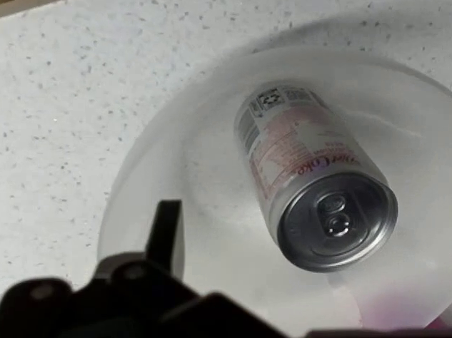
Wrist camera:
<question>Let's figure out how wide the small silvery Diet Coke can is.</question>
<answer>about 51 millimetres</answer>
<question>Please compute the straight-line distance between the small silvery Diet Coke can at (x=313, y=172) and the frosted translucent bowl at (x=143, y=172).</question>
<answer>about 76 millimetres</answer>
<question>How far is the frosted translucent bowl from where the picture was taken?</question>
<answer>about 233 millimetres</answer>
